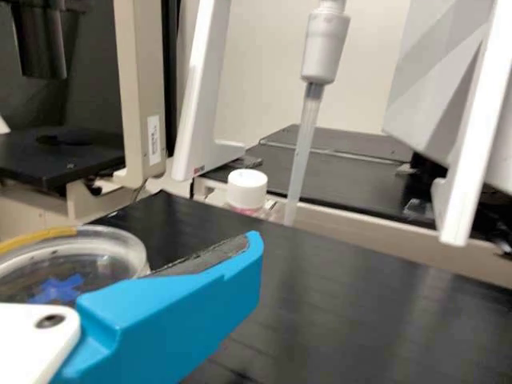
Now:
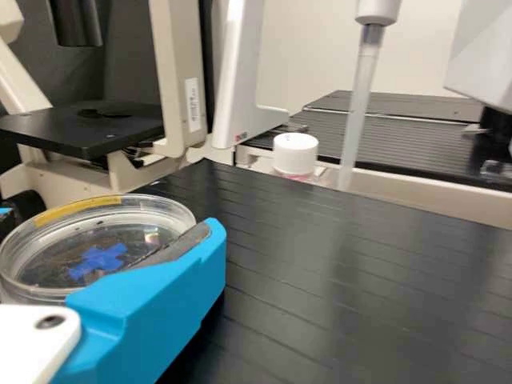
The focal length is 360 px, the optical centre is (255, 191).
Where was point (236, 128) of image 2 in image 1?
[194, 162]
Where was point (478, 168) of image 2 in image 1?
[402, 206]
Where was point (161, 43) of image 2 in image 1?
[125, 84]
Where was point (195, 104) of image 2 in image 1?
[156, 139]
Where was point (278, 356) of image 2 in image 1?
[221, 373]
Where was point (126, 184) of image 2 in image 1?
[82, 213]
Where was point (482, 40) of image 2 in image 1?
[411, 94]
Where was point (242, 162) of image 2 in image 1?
[199, 193]
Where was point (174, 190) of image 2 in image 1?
[130, 221]
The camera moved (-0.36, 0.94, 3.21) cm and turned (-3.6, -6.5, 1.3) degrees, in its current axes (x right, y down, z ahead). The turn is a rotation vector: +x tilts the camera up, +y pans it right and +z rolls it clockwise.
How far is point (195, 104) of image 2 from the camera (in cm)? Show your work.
In image 1: (156, 139)
Lens distortion: small
With the camera's turn undone = (156, 139) rotated by (3.6, 6.5, -1.3) degrees = (197, 119)
Disparity in y = 119 − 104 = 15 px
Pixels from centre = 119 − 191 = -72 px
Depth = (focal length × move down − pixels from centre × move ahead) ÷ disparity = (360 × 0.94 − (-72) × 3.21) ÷ 15 = (338.4 − (-231.12)) ÷ 15 = 569.52 ÷ 15 = 38.0 cm
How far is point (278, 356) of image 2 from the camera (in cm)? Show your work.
In image 1: (221, 373)
Lens distortion: small
With the camera's turn undone = (221, 373) rotated by (3.6, 6.5, -1.3) degrees = (266, 345)
Disparity in x = 266 − 278 = -12 px
Pixels from centre = 266 − 255 = 11 px
Depth = (focal length × move right − pixels from centre × move ahead) ÷ disparity = (360 × (-0.36) − 11 × 3.21) ÷ (-12) = (-129.6 − 35.31) ÷ (-12) = -164.91 ÷ (-12) = 13.7 cm
